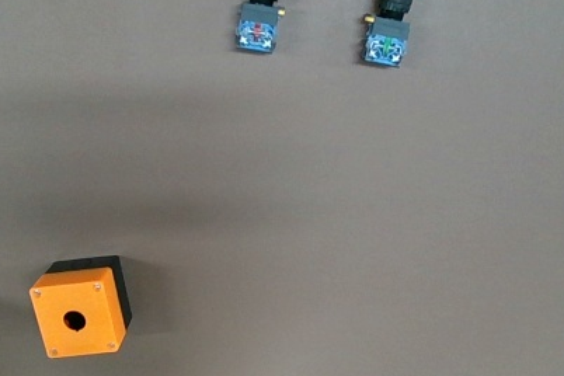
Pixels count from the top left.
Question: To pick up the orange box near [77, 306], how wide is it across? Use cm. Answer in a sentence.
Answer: To fit around the orange box near [77, 306], the fingers should spread 8.7 cm.

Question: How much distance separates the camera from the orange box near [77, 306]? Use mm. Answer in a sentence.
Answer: Measured from the camera, the orange box near [77, 306] is 516 mm away.

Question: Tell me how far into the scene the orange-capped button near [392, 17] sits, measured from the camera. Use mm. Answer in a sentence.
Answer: The z-distance from the camera to the orange-capped button near [392, 17] is 479 mm.

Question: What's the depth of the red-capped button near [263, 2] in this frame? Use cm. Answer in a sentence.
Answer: The red-capped button near [263, 2] sits 47.1 cm from the camera.

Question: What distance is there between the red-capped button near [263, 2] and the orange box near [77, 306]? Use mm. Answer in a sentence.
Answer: The segment joining the red-capped button near [263, 2] and the orange box near [77, 306] has a length of 328 mm.

